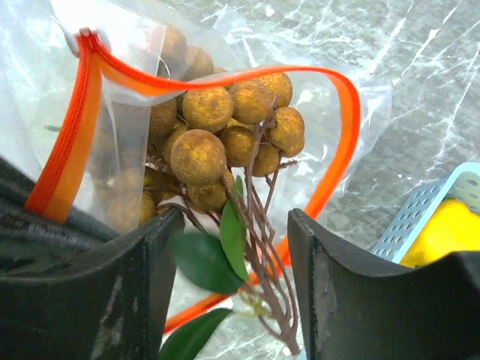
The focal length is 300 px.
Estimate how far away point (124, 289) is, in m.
0.075
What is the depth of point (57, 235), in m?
0.082
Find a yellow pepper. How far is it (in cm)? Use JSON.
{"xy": [452, 230], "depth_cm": 25.9}
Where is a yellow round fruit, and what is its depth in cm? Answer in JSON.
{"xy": [207, 108], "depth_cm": 12.2}
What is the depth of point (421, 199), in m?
0.284
